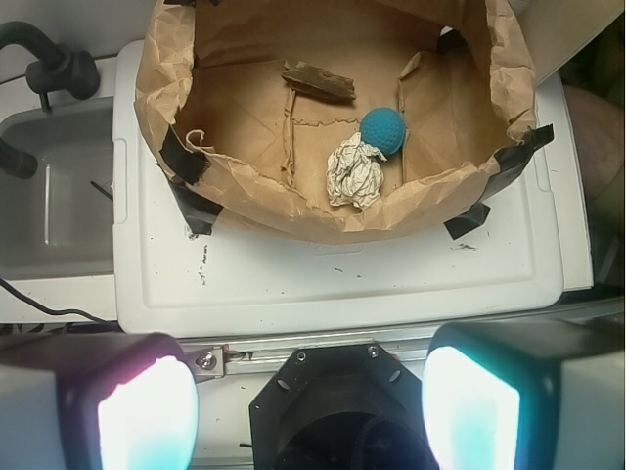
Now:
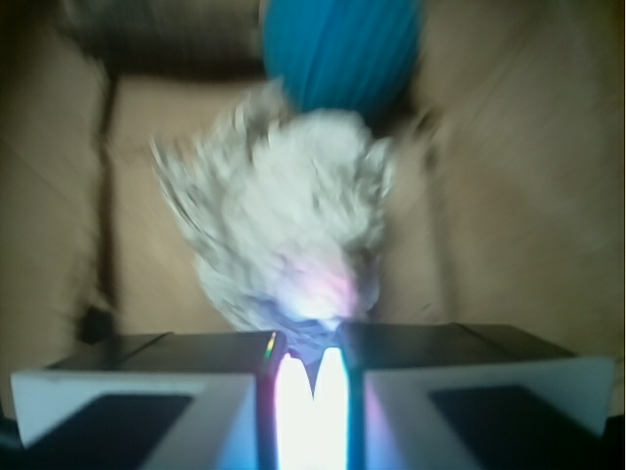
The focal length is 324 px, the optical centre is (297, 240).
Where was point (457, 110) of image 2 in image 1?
[416, 123]
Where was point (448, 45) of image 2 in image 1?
[418, 100]
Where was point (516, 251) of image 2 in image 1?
[427, 171]
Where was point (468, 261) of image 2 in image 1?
[411, 172]
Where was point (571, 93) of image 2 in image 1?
[456, 123]
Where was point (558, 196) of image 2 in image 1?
[444, 156]
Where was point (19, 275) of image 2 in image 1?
[249, 156]
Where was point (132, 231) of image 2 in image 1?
[299, 146]
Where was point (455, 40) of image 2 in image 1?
[420, 99]
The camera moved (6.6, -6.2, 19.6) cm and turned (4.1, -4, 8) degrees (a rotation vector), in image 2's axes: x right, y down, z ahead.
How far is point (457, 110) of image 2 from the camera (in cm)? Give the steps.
Same point in image 1: (416, 123)
Lens distortion: small
Corrected for the turn = (416, 123) rotated by (-4.1, 4, -8) degrees = (423, 129)
Shift in x = 423 - 457 = -34 px
Pixels from centre = 423 - 297 = 126 px
Depth = (focal length · move right - pixels from centre · move ahead) / shift = (324 · 6.6 - 126 · 19.6) / (-34) = (2138.4 - 2469.6) / (-34) = -331.2 / (-34) = 9.7 cm
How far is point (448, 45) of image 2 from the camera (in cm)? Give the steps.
Same point in image 1: (418, 100)
Lens distortion: too large to triangulate
Depth ≈ 9.6 cm
